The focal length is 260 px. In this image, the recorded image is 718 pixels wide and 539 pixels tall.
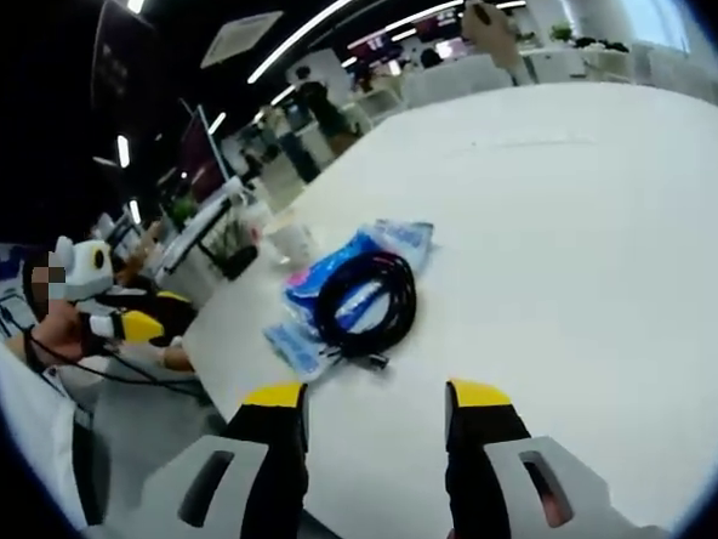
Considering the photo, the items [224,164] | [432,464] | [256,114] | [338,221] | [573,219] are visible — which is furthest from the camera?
[256,114]

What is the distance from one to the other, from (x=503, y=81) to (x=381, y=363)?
1111mm

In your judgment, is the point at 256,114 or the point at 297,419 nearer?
the point at 297,419

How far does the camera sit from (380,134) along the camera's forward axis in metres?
0.848

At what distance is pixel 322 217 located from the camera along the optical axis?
20.17 inches

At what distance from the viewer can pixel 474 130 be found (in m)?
0.476

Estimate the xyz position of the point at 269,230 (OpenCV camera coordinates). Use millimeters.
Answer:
(-137, -61, 377)

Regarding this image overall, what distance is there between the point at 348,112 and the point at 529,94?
3.288 meters

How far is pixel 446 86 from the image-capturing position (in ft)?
2.791

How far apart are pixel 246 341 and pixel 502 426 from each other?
351mm

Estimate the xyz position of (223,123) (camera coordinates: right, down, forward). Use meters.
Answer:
(-2.677, -2.857, 3.949)

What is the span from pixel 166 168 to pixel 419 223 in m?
5.393

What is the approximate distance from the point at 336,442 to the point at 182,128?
210.95 inches

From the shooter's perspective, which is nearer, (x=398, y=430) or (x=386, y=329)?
(x=398, y=430)

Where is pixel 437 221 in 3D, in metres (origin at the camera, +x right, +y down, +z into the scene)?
(0.098, -0.061, 0.311)

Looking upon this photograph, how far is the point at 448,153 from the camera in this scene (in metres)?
0.445

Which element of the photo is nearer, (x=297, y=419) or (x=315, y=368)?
(x=297, y=419)

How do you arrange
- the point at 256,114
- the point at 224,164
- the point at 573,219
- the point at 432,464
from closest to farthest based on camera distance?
the point at 432,464, the point at 573,219, the point at 224,164, the point at 256,114

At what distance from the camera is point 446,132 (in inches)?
21.15

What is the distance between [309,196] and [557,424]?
0.697m

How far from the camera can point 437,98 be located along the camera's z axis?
91.0cm

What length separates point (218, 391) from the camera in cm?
29.0

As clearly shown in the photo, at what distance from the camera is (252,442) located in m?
0.055
